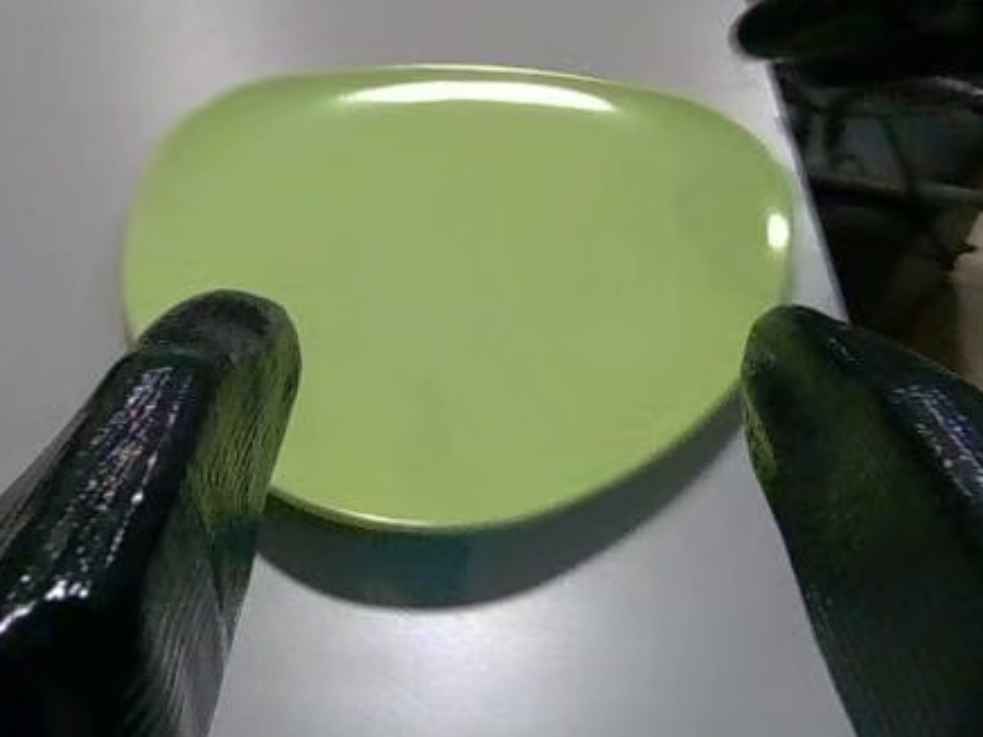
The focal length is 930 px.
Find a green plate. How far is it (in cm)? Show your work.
Position in the image: (524, 267)
Opposite edges: (127, 298), (778, 298)
Size in the image = 778 - 127 = 651 px
Actual size ≈ 20.0 cm
Distance = focal length × actual size / size in the image = 930 × 20.0 / 651 = 28.6 cm
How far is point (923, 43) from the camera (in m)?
0.26
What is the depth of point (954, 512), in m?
0.07
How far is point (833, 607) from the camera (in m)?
0.08
